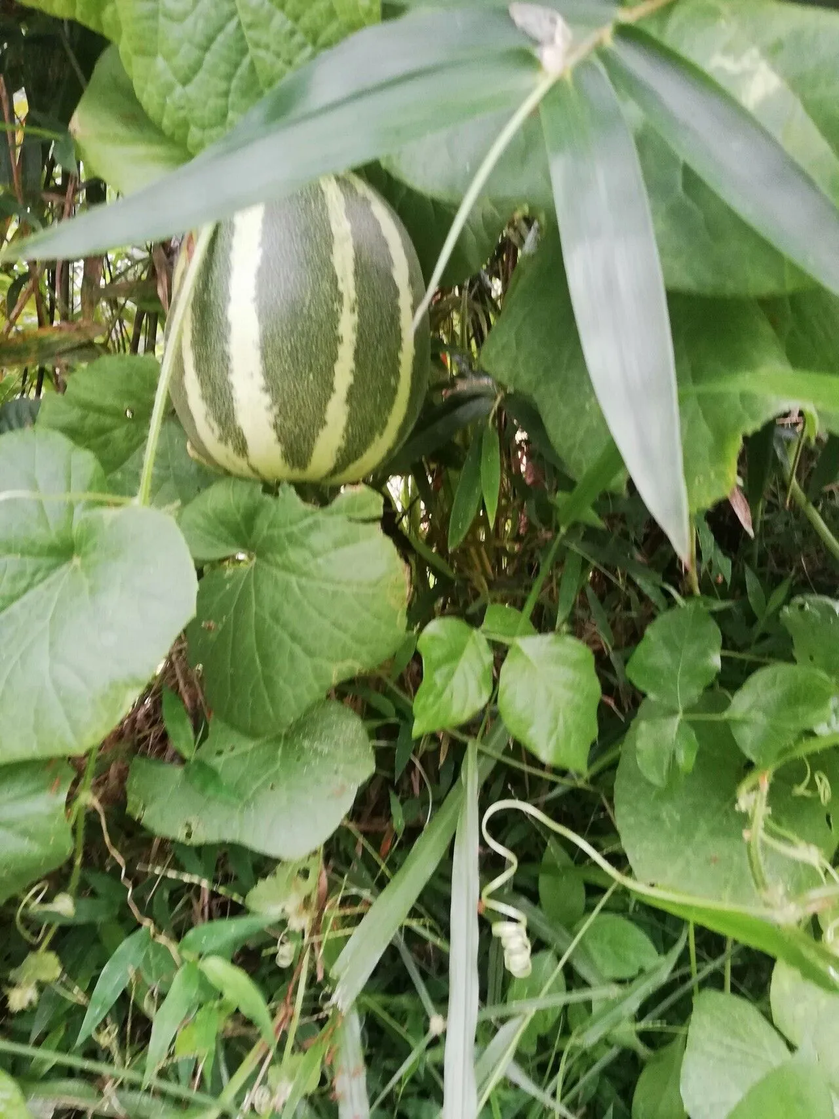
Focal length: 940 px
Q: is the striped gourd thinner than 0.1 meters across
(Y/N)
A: Y
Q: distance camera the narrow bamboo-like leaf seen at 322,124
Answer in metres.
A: roughly 0.208 meters
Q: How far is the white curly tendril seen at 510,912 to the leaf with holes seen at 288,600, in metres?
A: roughly 0.125 meters
